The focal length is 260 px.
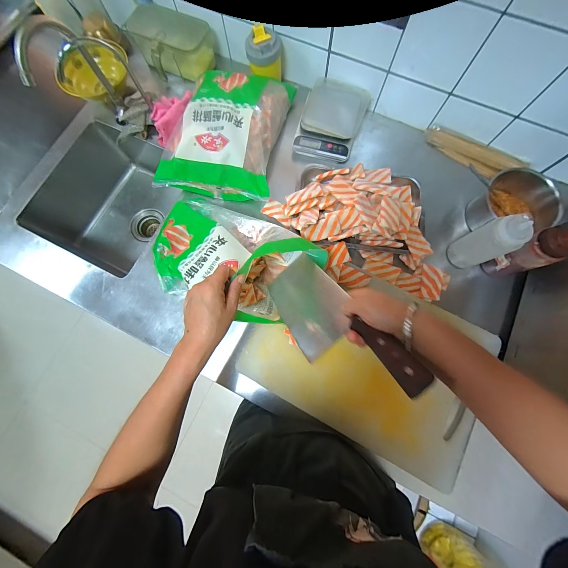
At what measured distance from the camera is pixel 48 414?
125.7 centimetres

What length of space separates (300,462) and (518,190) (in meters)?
0.73

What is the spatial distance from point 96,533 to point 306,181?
26.29 inches

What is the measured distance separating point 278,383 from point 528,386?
0.40m

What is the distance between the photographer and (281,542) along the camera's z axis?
0.746 feet

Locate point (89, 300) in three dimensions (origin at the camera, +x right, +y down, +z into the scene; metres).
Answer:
(-0.454, 0.037, 0.608)

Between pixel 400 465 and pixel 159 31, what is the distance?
1.15m

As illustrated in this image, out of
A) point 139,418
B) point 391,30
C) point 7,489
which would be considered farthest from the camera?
point 7,489

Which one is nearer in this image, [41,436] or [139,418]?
[139,418]

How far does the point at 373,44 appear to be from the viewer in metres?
0.56

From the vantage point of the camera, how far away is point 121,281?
1.997 feet

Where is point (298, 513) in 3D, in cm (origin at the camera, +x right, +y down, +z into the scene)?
(1.5, 23.1, 27.0)

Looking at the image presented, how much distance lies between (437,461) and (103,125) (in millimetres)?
1150

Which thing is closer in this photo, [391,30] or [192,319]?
[192,319]

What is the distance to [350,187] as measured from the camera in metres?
0.57

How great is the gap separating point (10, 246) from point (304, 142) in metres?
0.77

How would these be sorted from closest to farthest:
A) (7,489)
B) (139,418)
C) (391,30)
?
(139,418), (391,30), (7,489)

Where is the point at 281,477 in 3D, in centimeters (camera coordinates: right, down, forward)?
(-0.3, 27.0, 37.3)

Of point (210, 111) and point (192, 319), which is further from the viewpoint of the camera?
point (210, 111)

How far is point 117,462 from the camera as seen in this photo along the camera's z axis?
1.001 feet

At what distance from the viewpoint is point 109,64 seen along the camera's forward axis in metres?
0.69

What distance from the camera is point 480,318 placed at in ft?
2.16

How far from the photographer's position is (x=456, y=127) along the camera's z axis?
62.9 centimetres
